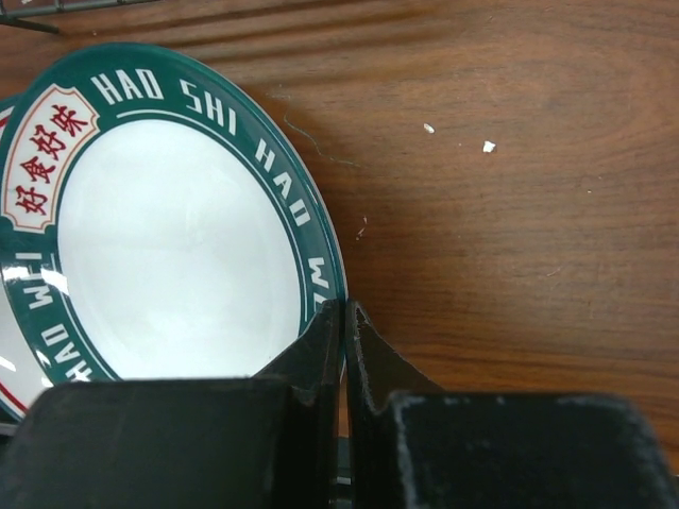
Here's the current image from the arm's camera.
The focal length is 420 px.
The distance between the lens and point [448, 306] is 19.9 cm.
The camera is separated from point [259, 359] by 19.0 cm.
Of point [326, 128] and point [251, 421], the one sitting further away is point [326, 128].
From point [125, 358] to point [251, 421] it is 21.1 cm.
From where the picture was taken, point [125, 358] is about 21.2 cm away.
